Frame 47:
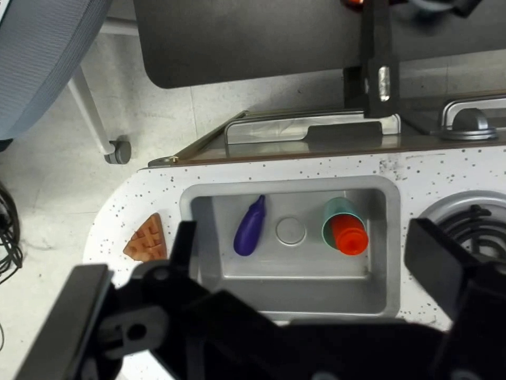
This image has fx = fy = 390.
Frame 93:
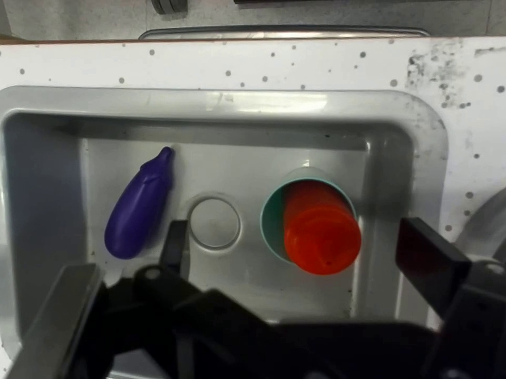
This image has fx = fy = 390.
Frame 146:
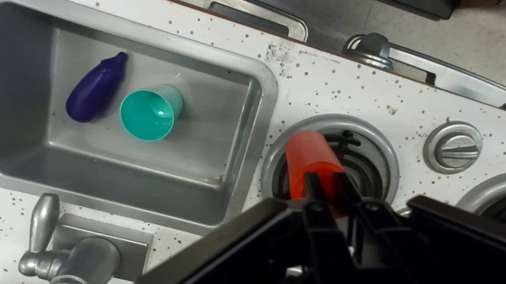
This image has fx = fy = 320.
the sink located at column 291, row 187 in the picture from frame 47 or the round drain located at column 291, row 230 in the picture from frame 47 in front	The sink
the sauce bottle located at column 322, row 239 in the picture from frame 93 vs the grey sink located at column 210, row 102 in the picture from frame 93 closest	The sauce bottle
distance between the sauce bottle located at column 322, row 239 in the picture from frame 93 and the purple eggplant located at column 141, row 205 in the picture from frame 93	6.3 inches
